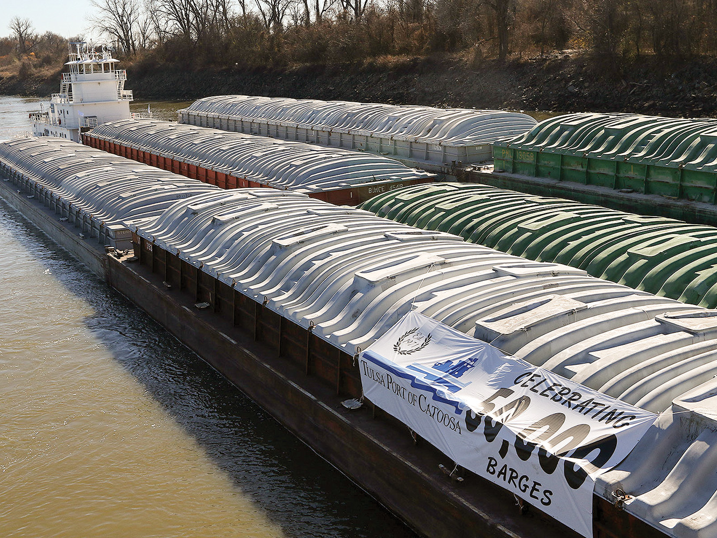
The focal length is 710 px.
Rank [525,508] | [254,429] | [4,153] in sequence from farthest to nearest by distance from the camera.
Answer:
[4,153]
[254,429]
[525,508]

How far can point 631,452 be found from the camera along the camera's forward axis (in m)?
7.58

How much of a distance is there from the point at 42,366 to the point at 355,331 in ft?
32.0

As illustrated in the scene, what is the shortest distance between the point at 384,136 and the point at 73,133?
81.6 feet

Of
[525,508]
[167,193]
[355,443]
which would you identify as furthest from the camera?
[167,193]

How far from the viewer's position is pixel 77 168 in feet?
102

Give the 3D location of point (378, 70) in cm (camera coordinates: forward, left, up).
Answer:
(7693, -215, 2143)

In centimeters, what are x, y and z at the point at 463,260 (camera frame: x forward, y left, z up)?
(1319, -194, 16)

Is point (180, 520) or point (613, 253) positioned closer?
point (180, 520)

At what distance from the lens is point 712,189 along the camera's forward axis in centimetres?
1978

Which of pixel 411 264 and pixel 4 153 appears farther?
pixel 4 153

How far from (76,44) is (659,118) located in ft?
122

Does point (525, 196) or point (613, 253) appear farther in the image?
point (525, 196)

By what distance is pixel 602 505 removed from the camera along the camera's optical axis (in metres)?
7.74

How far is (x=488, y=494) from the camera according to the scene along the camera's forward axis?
918cm

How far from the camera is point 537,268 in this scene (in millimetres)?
12597

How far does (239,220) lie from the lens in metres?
17.3

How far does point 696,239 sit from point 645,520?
8904 millimetres

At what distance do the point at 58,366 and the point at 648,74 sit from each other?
4919 cm

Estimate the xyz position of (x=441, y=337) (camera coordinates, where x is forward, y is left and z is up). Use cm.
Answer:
(1034, -120, -100)

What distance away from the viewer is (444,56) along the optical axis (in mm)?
72695

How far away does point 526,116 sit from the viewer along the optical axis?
32.9 m

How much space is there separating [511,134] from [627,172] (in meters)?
9.09
